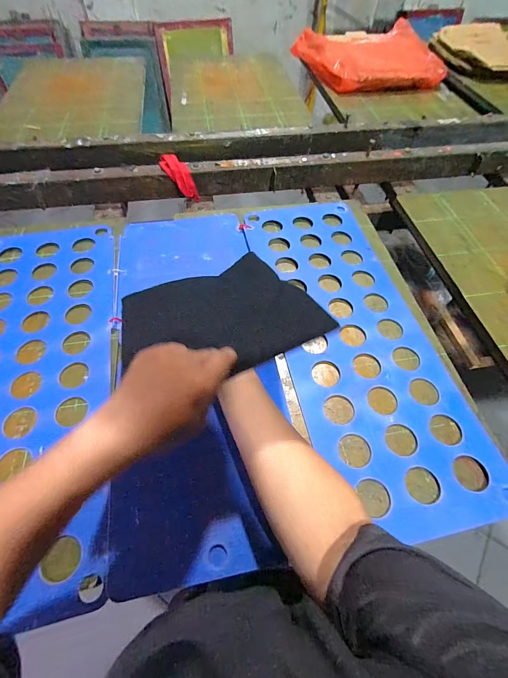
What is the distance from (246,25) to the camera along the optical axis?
1965 millimetres

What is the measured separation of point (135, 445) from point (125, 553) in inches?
8.18

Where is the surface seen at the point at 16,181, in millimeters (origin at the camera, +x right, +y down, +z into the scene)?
(-457, -303, 603)

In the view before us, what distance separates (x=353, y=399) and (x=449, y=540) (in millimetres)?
1012

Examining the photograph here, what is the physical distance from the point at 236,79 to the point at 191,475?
1.163m

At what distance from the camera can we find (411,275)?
0.665 metres

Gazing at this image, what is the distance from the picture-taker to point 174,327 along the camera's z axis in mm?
452

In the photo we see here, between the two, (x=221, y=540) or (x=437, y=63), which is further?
(x=437, y=63)

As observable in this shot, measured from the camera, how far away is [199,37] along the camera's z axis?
1.965 metres

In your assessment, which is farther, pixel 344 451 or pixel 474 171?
pixel 474 171

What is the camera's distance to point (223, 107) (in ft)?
2.948

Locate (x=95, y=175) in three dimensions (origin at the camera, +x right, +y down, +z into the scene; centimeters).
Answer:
(-31.5, -32.4, 62.1)

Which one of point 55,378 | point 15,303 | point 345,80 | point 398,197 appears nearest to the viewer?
point 55,378

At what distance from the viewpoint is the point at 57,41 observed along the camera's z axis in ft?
5.995

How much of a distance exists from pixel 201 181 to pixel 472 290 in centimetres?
56.8

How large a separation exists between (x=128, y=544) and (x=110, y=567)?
2.4 centimetres

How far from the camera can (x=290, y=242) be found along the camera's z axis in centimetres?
58.3

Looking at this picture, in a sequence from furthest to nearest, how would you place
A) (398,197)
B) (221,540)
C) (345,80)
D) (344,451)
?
1. (345,80)
2. (398,197)
3. (344,451)
4. (221,540)

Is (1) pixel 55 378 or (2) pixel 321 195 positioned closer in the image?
(1) pixel 55 378

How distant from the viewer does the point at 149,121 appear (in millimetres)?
2029

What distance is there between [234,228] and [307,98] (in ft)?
6.416

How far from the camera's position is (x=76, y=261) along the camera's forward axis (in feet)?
1.776

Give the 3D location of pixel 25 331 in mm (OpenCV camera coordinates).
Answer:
(-343, -11, 470)
